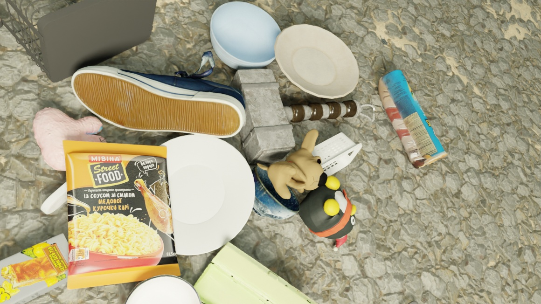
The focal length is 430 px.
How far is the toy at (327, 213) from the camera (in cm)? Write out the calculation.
Opposite edges: (303, 199), (346, 240)
Physical span across the view ~ 11.3 cm
Apparent span = sqrt((346 - 303)**2 + (240 - 199)**2) = 59 px
Depth = focal length * physical span / apparent span = 430 * 11.3 / 59 = 82.4 cm
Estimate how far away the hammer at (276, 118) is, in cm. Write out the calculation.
Opposite edges: (246, 115), (363, 115)
Physical span across the view ~ 24.4 cm
Apparent span = 363 - 246 = 117 px
Depth = focal length * physical span / apparent span = 430 * 24.4 / 117 = 89.7 cm
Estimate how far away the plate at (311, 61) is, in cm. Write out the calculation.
Opposite edges: (276, 61), (356, 61)
Physical span across the view ~ 16.5 cm
Apparent span = 356 - 276 = 80 px
Depth = focal length * physical span / apparent span = 430 * 16.5 / 80 = 88.7 cm
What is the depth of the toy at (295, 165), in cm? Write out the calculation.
Opposite edges: (259, 167), (317, 130)
Physical span across the view ~ 12.4 cm
Apparent span = sqrt((317 - 259)**2 + (167 - 130)**2) = 69 px
Depth = focal length * physical span / apparent span = 430 * 12.4 / 69 = 77.3 cm
